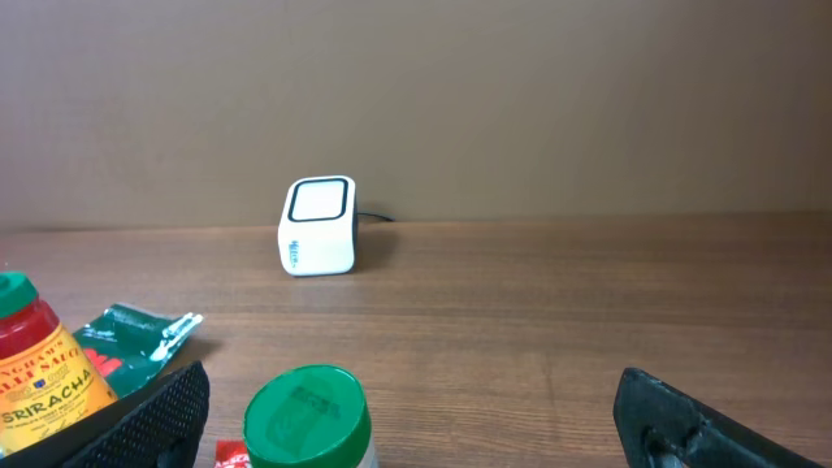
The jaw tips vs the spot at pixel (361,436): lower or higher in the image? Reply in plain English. The jaw tips are higher in the image.
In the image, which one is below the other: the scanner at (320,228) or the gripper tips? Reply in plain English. In the image, the gripper tips are below the scanner at (320,228).
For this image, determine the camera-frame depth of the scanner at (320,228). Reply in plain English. Close to 49.8cm.
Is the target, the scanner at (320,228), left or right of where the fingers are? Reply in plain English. The scanner at (320,228)? left.
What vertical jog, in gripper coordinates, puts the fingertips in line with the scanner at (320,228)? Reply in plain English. Shift 13.0cm down.
